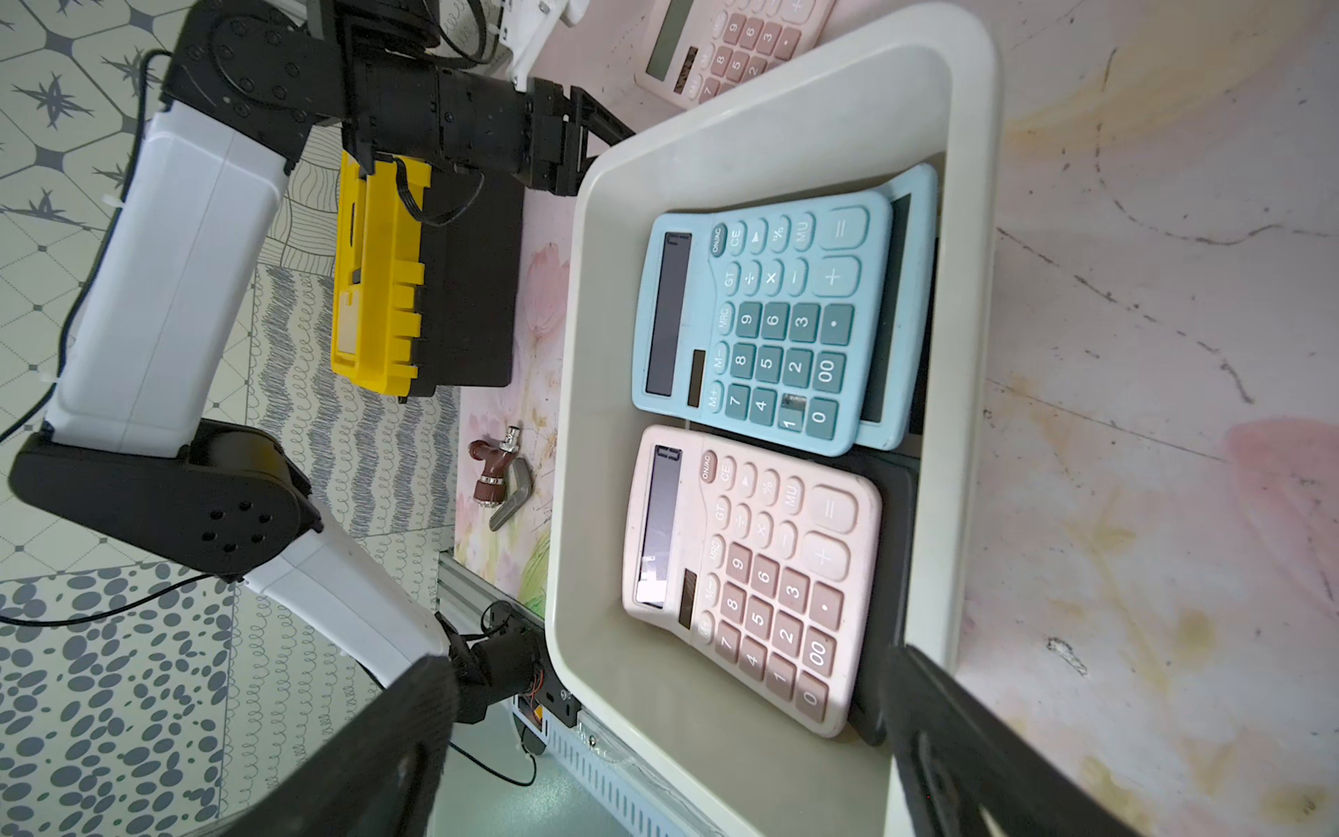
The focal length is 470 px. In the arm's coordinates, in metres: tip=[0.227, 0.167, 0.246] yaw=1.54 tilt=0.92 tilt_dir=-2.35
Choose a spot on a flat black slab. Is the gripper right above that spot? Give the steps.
Flat black slab: at (894, 580)
Spot straight below the gripper: (906, 568)
Gap right in the image ≈ -0.006 m
Gap up in the image ≈ -0.006 m
Image right, in the arm's axes = (cos(yaw), sin(yaw)) = (cos(1.54), sin(1.54)) = (0.031, 1.000)
Image up, in the arm's axes = (-sin(yaw), cos(yaw)) = (-1.000, 0.031)
Move = gap right × image right + gap up × image up = -0.006 × (0.031, 1.000) + (-0.006) × (-1.000, 0.031) = (0.006, -0.006) m
New position = tip + move = (0.227, 0.167) + (0.006, -0.006) = (0.233, 0.161) m
Length of the move = √(0.006² + (-0.006)²) = 0.008 m
Lined up (within 0.02 m)? 0.008 < 0.02, so yes
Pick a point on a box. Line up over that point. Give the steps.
Box: at (593, 489)
Spot straight below the gripper: (906, 568)
Gap right in the image ≈ -0.172 m
Gap up in the image ≈ 0.026 m
Image right, in the arm's axes = (cos(yaw), sin(yaw)) = (cos(1.54), sin(1.54)) = (0.031, 1.000)
Image up, in the arm's axes = (-sin(yaw), cos(yaw)) = (-1.000, 0.031)
Move = gap right × image right + gap up × image up = -0.172 × (0.031, 1.000) + 0.026 × (-1.000, 0.031) = (-0.031, -0.171) m
New position = tip + move = (0.227, 0.167) + (-0.031, -0.171) = (0.196, -0.004) m
Length of the move = √((-0.031)² + (-0.171)²) = 0.174 m
Lined up to begin with (within 0.02 m)? 0.174 ≥ 0.02, so no
